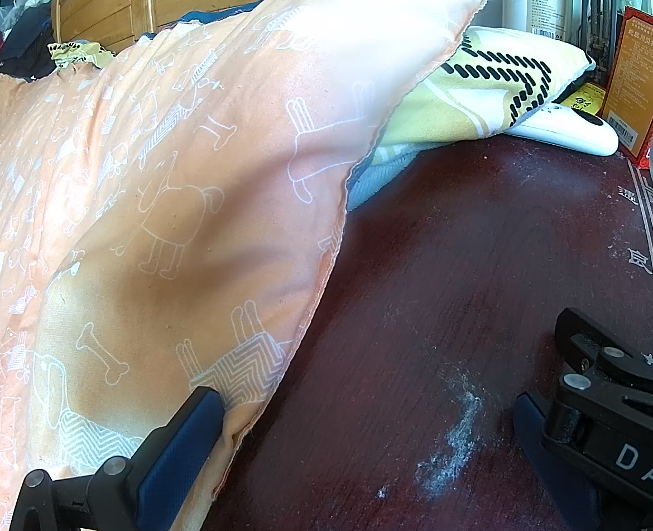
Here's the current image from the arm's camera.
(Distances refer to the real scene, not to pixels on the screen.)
**So how far is the point at (563, 273) from the point at (634, 252)?**
6.5 centimetres

**Given the point at (577, 334) and the point at (634, 252), return the one farther from the camera.**
The point at (634, 252)

**Give me the range from the camera to the point at (563, 273).**
13.8 centimetres

**Is the point at (521, 480) located more distant from the camera compared to the point at (153, 487)?**
Yes

**What is the direct line distance between the point at (360, 420) and the point at (390, 476)?**
2.3 centimetres

**Depth reading at the point at (390, 476)?**
9.5 centimetres

**Estimate, in the real 3D scene, the distance from the point at (577, 334) to the point at (521, 480).**
5.6 centimetres

